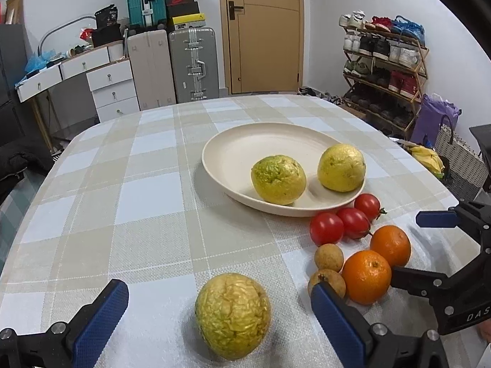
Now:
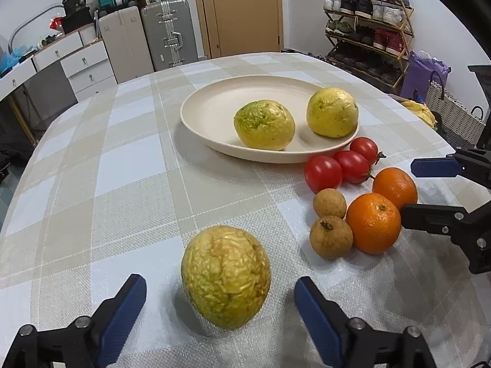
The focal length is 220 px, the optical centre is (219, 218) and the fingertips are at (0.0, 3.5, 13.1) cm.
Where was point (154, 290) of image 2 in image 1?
[166, 320]
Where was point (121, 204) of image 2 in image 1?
[140, 236]
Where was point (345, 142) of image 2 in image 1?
[350, 200]
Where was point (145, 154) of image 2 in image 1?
[165, 190]
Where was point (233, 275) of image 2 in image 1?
[240, 317]
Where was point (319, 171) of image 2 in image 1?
[322, 227]
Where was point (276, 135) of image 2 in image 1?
[288, 190]
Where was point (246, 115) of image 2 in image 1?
[263, 169]
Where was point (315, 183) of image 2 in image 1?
[318, 237]
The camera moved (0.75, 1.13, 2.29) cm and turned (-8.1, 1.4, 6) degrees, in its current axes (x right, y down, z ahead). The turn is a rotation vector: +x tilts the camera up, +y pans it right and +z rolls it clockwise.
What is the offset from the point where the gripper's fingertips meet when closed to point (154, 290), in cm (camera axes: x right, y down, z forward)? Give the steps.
Match in image 1: (166, 320)
Lens distortion: large, but it mostly cancels out here
Corrected for the turn = (166, 320) rotated by (8.1, -1.4, -6) degrees = (172, 290)
Disparity in x = 172 - 154 = 18 px
Pixels from centre = 172 - 219 = -47 px
Depth = (focal length × move right - pixels from centre × move ahead) / disparity = (220 × 0.75 - (-47) × 2.29) / 18 = (165 - (-107.63)) / 18 = 272.63 / 18 = 15.1 cm
Right of the camera ≈ -4.8 cm
Down from the camera ≈ 5.3 cm
From the fingertips = (right, down, depth) - fingertips = (-4.8, 5.3, 15.1) - (0.0, 3.5, 13.1) = (-4.8, 1.8, 2.0) cm
Would the fingertips close on that exact spot? no
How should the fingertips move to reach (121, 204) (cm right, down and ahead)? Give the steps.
Match in image 1: (140, 236)
Lens distortion: too large to triangulate
Depth ≈ 21.0 cm
Right of the camera ≈ -10.0 cm
Down from the camera ≈ -1.4 cm
From the fingertips = (right, down, depth) - fingertips = (-10.0, -1.4, 21.0) - (0.0, 3.5, 13.1) = (-10.0, -4.9, 7.9) cm
Would the fingertips close on that exact spot? no
